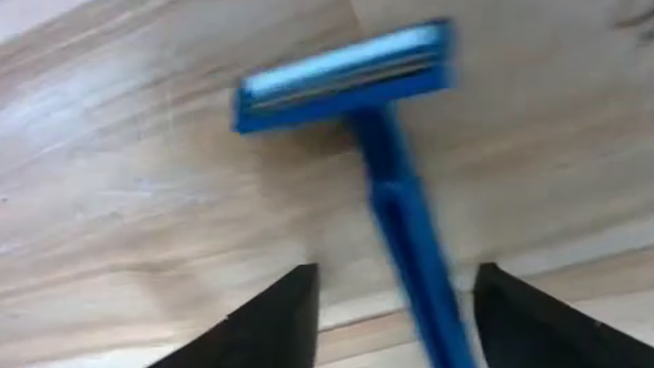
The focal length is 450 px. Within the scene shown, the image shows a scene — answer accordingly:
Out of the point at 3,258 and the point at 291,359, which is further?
the point at 3,258

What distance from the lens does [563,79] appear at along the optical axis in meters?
0.081

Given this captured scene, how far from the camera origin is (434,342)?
3.91 inches

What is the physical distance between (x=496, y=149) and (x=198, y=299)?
7.9 centimetres

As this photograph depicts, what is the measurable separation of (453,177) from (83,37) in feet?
0.247

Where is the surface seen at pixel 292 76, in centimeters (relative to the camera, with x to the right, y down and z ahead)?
(-0.6, -2.0, 8.3)

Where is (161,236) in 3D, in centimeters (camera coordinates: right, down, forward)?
(-3.8, 1.2, 10.5)

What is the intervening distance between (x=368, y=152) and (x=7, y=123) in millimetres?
73

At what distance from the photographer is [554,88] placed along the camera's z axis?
8.2 centimetres

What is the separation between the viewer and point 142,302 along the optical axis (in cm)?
11.4

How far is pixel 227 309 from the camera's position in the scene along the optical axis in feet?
0.372

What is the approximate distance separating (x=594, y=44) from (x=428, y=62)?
1.23 inches

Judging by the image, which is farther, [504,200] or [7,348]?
[7,348]

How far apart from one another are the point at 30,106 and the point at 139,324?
0.059 metres

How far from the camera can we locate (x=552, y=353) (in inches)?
2.54

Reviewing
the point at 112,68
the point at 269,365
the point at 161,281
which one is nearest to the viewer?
the point at 269,365

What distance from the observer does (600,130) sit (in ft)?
0.277

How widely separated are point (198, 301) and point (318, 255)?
34 mm

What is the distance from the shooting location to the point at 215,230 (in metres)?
0.103

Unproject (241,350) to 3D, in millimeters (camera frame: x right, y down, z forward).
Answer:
(-12, 24, 63)

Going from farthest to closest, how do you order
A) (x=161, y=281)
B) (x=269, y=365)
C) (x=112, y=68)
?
(x=161, y=281) → (x=112, y=68) → (x=269, y=365)

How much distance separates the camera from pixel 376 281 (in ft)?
0.346

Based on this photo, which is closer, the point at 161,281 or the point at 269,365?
the point at 269,365
